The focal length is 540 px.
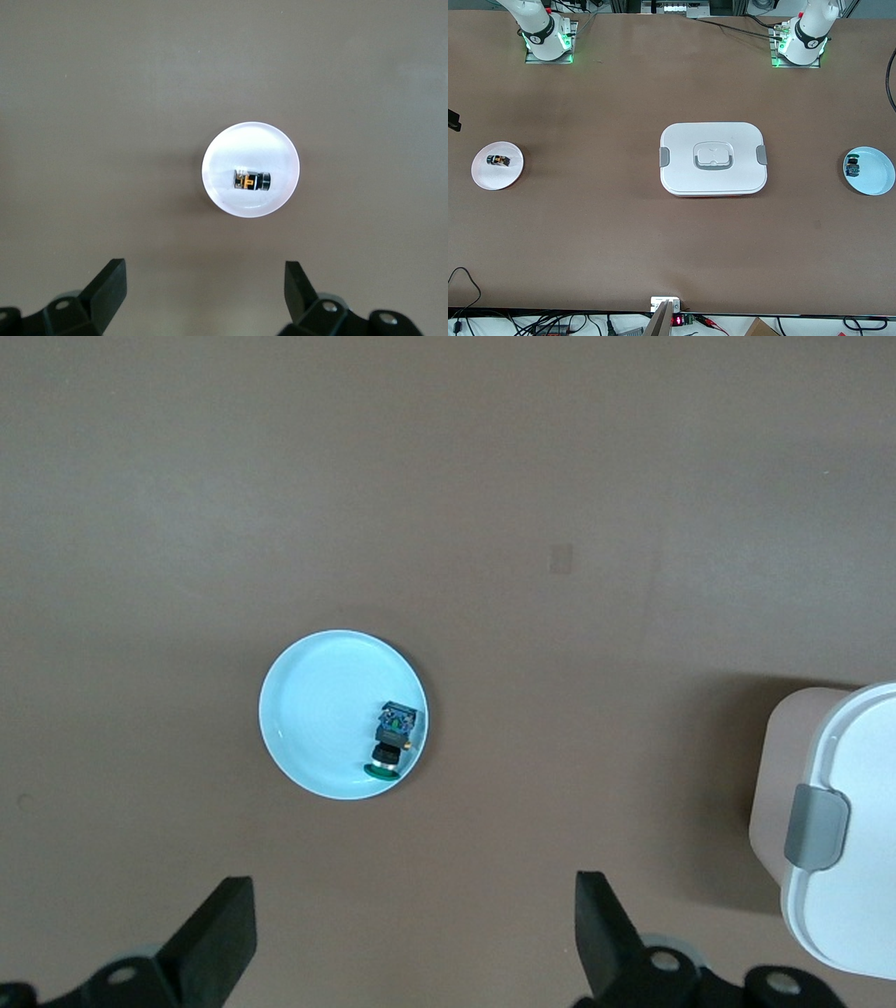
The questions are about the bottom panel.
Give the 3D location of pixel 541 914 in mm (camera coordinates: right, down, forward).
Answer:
(99, 266, 607)

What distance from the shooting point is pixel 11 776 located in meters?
0.645

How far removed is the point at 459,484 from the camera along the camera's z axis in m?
0.551

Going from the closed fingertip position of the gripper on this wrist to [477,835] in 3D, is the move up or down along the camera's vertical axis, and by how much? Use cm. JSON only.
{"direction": "down", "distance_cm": 11.1}

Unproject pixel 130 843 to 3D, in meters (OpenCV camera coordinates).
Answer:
(-0.384, 0.197, 0.643)

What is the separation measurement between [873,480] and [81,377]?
807mm

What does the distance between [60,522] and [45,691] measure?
0.195 meters

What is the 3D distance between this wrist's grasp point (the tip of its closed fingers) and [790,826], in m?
0.388

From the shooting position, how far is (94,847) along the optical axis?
0.648 meters

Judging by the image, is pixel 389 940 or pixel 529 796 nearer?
pixel 529 796

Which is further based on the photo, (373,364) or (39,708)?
(39,708)

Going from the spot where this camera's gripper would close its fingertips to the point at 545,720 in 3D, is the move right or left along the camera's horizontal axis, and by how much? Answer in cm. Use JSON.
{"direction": "right", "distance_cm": 10.9}

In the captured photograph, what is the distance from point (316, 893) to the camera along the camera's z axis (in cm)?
62.9

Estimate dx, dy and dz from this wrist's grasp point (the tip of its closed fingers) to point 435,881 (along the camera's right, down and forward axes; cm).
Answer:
(-0.8, 16.7, 44.8)

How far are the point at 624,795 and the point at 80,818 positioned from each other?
2.079 ft

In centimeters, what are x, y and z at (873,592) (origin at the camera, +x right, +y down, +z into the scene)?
(41.3, -8.5, 52.8)

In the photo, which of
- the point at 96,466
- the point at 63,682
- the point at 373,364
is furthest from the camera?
the point at 63,682

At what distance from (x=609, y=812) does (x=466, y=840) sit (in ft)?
0.520

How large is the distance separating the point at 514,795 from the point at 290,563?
346 mm

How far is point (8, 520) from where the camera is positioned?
601 millimetres

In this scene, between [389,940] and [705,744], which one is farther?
[389,940]

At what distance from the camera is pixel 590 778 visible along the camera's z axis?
0.580m

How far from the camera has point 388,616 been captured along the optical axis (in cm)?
57.6

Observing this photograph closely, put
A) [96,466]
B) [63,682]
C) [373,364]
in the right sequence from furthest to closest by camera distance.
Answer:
[63,682] → [96,466] → [373,364]

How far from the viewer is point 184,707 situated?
2.009 feet

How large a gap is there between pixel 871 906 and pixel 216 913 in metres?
0.492

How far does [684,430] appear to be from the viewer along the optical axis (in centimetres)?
52.4
